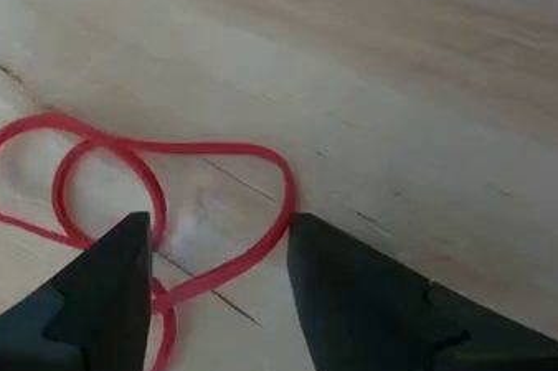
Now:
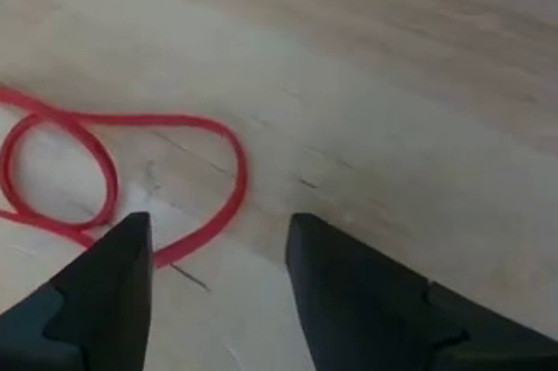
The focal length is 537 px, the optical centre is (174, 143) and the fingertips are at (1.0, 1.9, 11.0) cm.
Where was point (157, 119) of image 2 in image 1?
[209, 147]
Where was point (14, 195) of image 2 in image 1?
[66, 219]
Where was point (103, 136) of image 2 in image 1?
[154, 163]
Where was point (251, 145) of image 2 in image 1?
[302, 173]
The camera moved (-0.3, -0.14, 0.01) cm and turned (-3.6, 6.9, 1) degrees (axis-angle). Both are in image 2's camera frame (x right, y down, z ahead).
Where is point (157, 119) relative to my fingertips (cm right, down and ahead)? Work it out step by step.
Same point in image 1: (209, 147)
Lens distortion: small
Corrected for the turn = (209, 147) rotated by (3.6, -6.9, -1) degrees = (144, 113)
Parallax in x = 144 − 157 = -13 px
Pixels from centre = 144 − 174 = -30 px
Depth = (focal length × move right − pixels from centre × move ahead) / parallax = (537 × (-0.3) − (-30) × 0.01) / (-13) = (-161.1 − (-0.3)) / (-13) = -160.8 / (-13) = 12.4 cm
Right of the camera = (x − centre x) × depth / focal length = (157 − 174) × 12.4 / 537 = -0.4 cm
Down from the camera = (y − centre y) × depth / focal length = (119 − 143) × 12.4 / 537 = -0.6 cm
Offset = (right, down, depth) − fingertips = (-0.4, -0.6, 12.4) − (1.0, 1.9, 11.0) = (-1.4, -2.5, 1.4) cm
Between the fingers? no
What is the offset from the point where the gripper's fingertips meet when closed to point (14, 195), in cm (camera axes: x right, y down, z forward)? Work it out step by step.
Same point in image 1: (66, 219)
Lens distortion: small, but the point shifts too little to triangulate reliably
Depth by eye ≈ 12.7 cm
Right of the camera = (x − centre x) × depth / focal length = (14 − 174) × 12.7 / 537 = -3.8 cm
Down from the camera = (y − centre y) × depth / focal length = (195 − 143) × 12.7 / 537 = 1.2 cm
Offset = (right, down, depth) − fingertips = (-3.8, 1.2, 12.7) − (1.0, 1.9, 11.0) = (-4.8, -0.7, 1.7) cm
Between the fingers? no
